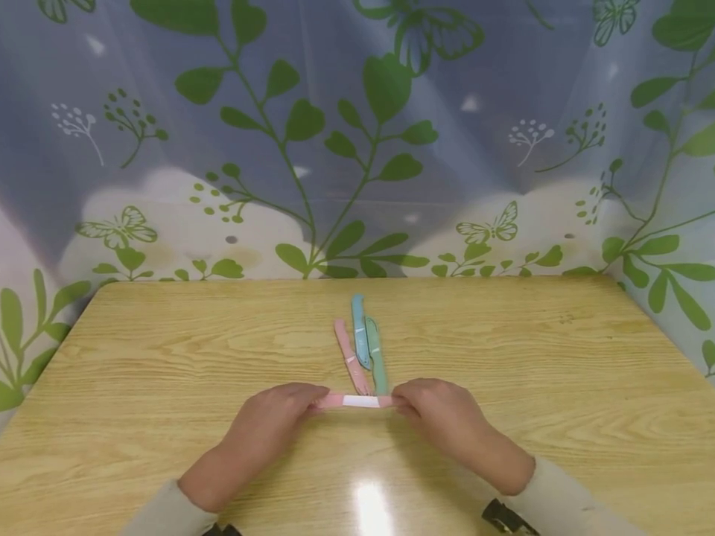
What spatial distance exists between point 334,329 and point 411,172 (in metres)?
0.302

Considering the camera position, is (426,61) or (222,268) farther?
(222,268)

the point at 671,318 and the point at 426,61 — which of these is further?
the point at 671,318

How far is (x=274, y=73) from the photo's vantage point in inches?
17.19

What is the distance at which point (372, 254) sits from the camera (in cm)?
67.9

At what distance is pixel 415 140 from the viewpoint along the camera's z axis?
19.47 inches

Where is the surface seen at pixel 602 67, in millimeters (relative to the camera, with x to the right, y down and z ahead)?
(296, -269, 441)

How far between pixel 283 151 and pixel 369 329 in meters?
0.332

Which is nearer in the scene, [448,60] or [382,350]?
[448,60]

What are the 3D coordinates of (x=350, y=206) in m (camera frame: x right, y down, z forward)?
(-0.011, -0.108, 0.590)

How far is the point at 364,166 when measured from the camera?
1.733 feet

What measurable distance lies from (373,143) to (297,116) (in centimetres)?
10.3

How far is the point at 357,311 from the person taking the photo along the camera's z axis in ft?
2.143

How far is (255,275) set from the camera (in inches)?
28.07

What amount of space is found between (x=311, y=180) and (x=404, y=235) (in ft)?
0.633

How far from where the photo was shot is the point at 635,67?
46.8cm

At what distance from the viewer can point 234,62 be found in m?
0.427

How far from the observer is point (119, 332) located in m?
0.615

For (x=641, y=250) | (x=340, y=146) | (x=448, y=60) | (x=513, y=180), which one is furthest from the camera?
(x=641, y=250)

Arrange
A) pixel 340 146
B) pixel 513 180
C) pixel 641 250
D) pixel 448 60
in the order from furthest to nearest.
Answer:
1. pixel 641 250
2. pixel 513 180
3. pixel 340 146
4. pixel 448 60

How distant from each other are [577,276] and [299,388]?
626 millimetres

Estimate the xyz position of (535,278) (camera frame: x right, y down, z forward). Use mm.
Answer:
(366, 23, 755)

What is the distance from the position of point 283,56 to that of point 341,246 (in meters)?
0.325
